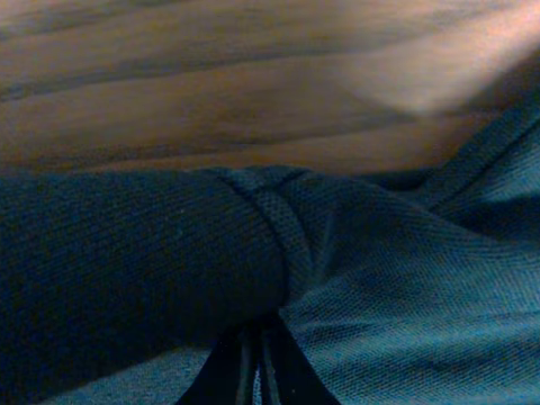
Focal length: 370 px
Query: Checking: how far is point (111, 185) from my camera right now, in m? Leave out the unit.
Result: 0.075
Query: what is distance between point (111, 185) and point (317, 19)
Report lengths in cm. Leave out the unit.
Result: 5.7
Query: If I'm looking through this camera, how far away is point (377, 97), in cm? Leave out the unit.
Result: 8.6
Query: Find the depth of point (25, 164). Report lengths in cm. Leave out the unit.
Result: 8.0
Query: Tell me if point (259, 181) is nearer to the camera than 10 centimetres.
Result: yes
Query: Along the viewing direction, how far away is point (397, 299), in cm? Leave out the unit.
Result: 8.9
